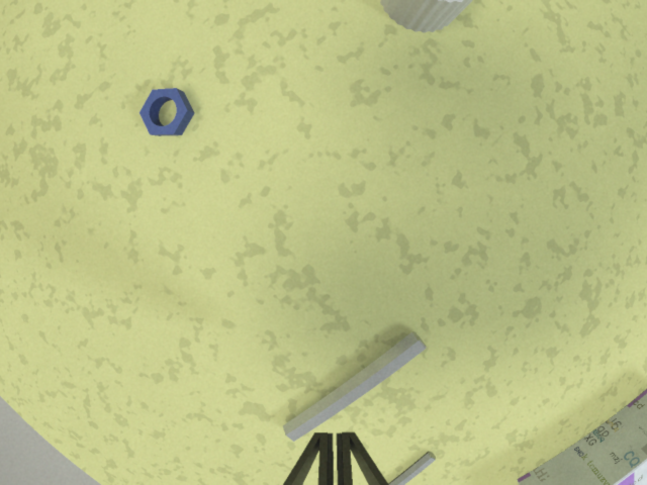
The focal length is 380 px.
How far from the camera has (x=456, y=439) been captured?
0.156 metres

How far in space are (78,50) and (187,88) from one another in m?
0.055

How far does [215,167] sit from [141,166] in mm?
30

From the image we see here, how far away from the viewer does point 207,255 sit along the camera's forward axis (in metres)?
0.137

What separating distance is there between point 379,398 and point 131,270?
0.113m

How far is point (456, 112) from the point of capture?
0.417 ft

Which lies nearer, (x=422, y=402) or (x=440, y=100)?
(x=440, y=100)

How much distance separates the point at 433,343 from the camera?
14.5 centimetres

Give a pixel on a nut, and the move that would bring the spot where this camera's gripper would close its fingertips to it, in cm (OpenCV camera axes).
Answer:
[155, 108], offset (-6.3, -10.5, 1.8)

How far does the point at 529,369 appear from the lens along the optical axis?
149 millimetres

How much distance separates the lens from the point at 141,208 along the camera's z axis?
133 mm

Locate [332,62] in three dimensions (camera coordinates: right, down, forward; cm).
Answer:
(0.3, -6.3, 12.4)

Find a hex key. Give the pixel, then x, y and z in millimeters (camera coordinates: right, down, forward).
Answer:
[413,469], at (42, 107, 155)

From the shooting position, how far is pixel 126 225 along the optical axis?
13.5 centimetres

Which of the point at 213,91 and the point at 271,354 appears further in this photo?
the point at 271,354

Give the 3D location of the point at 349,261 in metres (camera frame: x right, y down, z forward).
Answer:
(0.009, 0.007, 0.138)

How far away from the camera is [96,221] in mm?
134

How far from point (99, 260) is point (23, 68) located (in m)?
0.094
